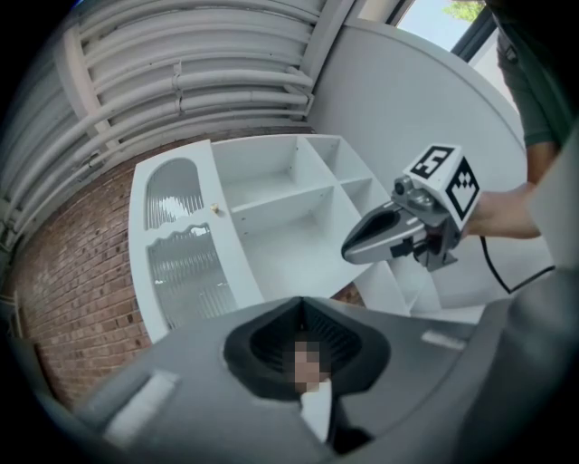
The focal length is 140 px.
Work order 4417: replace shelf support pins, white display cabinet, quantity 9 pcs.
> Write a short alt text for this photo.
A fisheye view of a white cabinet with ribbed glass panels and open shelves, with a marker-covered gripper held nearby.
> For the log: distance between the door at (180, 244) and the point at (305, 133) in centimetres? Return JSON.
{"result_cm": 135.4}
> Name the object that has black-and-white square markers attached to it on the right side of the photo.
A hand-held gripper
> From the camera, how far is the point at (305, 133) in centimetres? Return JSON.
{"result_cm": 115.1}
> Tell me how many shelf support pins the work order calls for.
The work order calls for 9 shelf support pins.
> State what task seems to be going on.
Someone seems to be using hand-held grippers to work on or around a white cabinet, perhaps wiping it or opening its door.
